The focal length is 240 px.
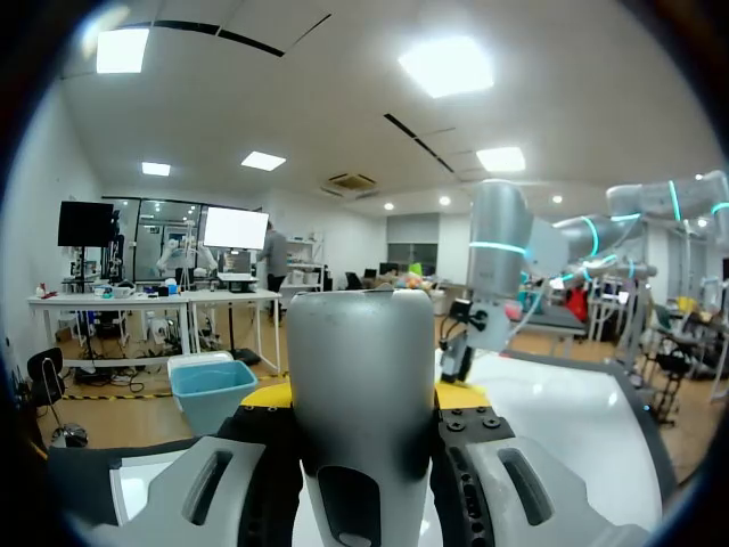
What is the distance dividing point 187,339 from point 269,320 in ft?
8.469

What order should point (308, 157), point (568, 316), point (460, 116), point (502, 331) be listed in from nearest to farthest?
1. point (502, 331)
2. point (568, 316)
3. point (460, 116)
4. point (308, 157)

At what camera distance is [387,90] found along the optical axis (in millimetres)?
1698

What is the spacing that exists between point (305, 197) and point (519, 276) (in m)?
5.344

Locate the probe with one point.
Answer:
[366, 388]

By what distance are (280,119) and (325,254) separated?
361.4 cm

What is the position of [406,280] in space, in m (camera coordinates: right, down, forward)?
(0.362, -0.015, 2.439)

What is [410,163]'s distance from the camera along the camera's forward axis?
3.289 meters

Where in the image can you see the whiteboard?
(580, 422)

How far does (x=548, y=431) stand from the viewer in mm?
264

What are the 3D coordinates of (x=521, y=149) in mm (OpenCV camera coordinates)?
(1895, -1668, 2261)

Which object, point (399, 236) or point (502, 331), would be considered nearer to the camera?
point (502, 331)

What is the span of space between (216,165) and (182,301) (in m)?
3.092

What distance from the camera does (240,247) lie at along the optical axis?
2.021 metres

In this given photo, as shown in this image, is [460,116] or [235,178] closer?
[460,116]

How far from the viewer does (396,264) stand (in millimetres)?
6177

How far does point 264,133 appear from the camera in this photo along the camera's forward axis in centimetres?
242.3

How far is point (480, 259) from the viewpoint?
354 mm

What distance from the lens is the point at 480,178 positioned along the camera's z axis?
11.276ft
